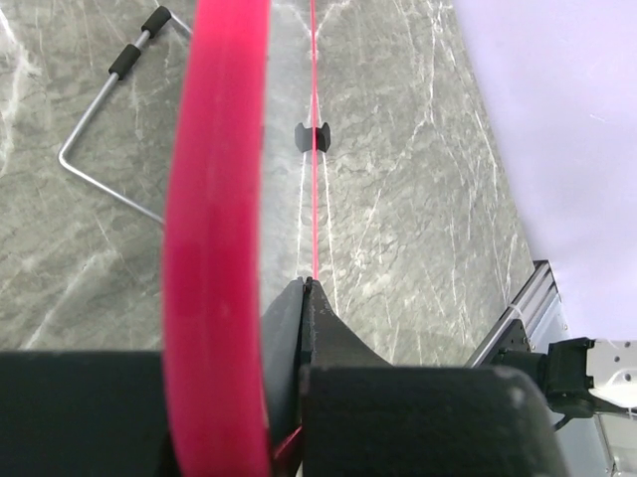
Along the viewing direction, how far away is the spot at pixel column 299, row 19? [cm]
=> 40.7 centimetres
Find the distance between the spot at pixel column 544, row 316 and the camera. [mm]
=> 710 millimetres
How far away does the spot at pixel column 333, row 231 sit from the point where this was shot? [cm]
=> 40.0 centimetres
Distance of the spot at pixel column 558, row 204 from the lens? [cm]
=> 70.1 centimetres
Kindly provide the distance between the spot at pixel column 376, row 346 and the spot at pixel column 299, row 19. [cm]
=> 35.7 centimetres
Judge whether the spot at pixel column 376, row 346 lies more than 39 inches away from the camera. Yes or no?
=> no
